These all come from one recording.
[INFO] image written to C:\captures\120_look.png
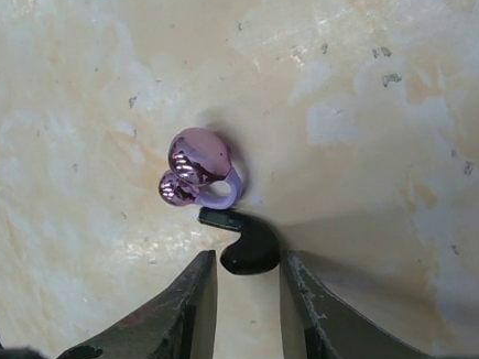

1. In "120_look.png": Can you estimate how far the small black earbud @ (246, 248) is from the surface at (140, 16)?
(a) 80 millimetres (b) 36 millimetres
a
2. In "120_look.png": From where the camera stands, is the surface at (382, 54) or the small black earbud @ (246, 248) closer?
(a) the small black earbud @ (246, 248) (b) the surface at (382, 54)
b
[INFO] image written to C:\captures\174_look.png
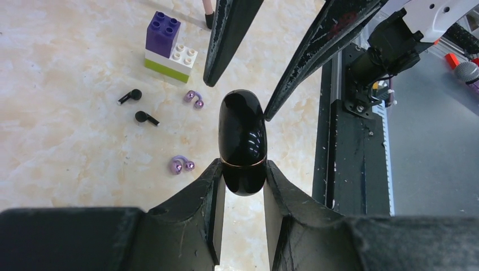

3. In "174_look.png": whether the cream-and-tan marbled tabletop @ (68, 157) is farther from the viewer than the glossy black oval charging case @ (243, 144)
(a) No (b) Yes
b
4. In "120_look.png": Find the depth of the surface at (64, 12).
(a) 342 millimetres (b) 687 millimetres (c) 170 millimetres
c
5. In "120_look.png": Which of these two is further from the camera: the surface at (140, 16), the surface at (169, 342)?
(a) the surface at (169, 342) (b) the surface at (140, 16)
b
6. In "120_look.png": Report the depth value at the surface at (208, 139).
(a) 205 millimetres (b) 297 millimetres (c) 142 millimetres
c
